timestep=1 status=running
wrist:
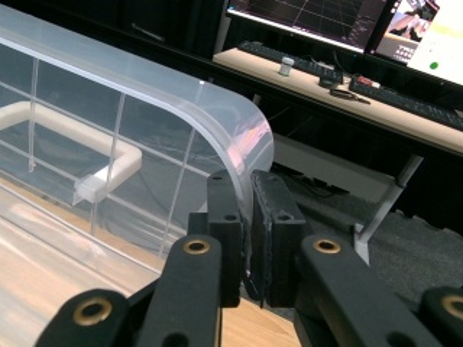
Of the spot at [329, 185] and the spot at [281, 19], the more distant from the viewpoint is the spot at [329, 185].
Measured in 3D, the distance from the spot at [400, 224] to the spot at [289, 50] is 1.23 m.
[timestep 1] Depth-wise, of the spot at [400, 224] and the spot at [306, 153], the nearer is the spot at [306, 153].
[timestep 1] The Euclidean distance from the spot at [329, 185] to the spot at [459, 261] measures 0.79 m.
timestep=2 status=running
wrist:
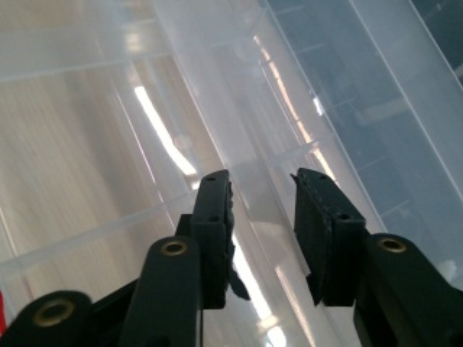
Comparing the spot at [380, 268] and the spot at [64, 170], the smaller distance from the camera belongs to the spot at [380, 268].
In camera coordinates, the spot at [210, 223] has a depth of 0.08 m.
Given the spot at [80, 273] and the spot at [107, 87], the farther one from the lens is the spot at [107, 87].
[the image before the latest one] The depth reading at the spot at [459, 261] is 1.77 m.
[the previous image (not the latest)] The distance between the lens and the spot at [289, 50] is 1.46 m.
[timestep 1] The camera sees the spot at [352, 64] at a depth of 1.38 m.
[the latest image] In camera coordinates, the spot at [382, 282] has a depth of 0.06 m.
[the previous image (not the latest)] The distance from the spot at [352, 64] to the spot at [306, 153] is 0.45 m.
